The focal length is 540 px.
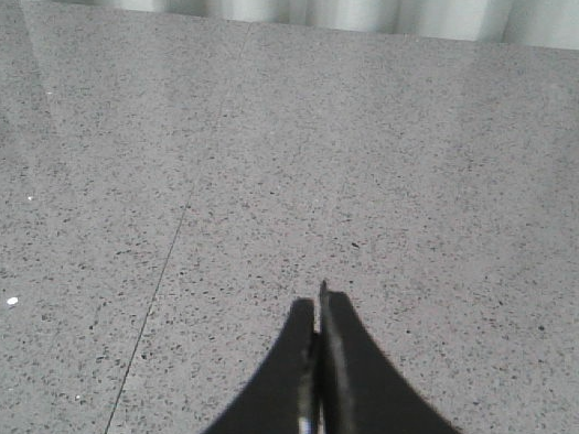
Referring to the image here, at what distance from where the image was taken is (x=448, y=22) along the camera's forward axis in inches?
24.94

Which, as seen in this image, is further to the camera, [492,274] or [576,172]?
[576,172]

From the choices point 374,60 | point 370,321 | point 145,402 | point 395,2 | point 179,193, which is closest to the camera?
point 145,402

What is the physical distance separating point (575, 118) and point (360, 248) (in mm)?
292

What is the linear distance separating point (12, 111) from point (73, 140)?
72 millimetres

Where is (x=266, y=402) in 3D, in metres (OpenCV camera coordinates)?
(-0.003, 0.025, 0.077)

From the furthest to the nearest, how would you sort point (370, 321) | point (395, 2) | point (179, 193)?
point (395, 2)
point (179, 193)
point (370, 321)

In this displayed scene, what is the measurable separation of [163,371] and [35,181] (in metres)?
0.195

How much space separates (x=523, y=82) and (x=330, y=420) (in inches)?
22.01

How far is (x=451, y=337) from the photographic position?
1.063 feet

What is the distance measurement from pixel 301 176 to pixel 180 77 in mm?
189

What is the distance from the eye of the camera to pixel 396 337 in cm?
32.2

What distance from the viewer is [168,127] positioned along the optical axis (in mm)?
468

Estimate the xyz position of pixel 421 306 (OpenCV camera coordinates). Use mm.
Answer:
(82, 56, 339)

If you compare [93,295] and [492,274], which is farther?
[492,274]

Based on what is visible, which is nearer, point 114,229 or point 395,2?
point 114,229

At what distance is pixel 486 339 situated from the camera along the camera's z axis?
0.324m

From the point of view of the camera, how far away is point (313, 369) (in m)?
0.087

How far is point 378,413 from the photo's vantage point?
72 mm

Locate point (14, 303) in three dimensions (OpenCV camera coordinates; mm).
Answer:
(-160, 50, 329)

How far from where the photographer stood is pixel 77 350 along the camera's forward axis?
0.308 m

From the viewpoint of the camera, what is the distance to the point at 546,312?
0.341 metres

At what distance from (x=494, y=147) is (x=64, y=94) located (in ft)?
1.276
